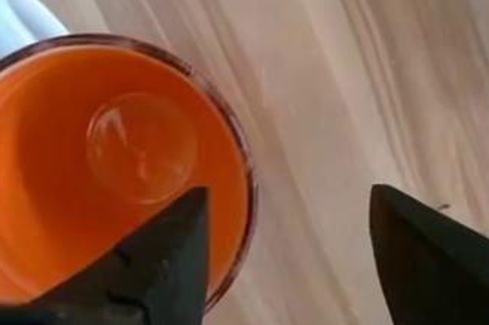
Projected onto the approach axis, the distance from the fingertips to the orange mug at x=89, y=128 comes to 4 inches.
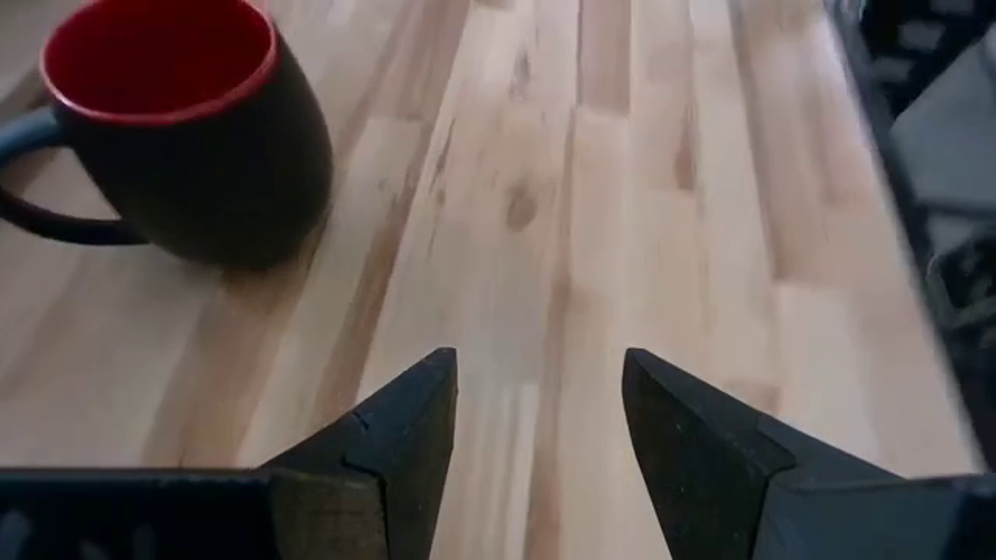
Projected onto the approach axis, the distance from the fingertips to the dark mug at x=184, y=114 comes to 4 inches.
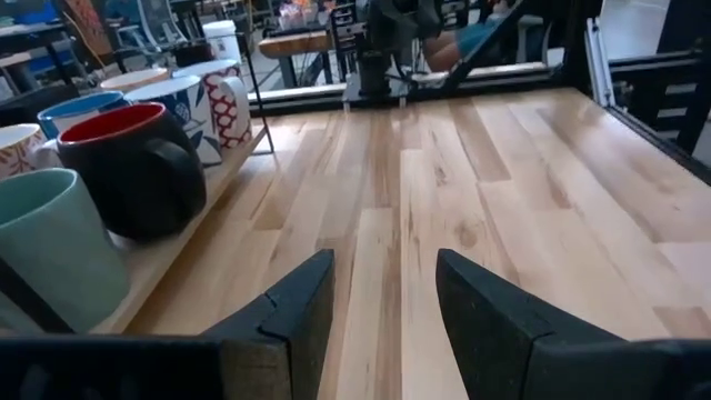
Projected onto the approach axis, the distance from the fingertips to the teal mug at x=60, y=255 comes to 4 inches.
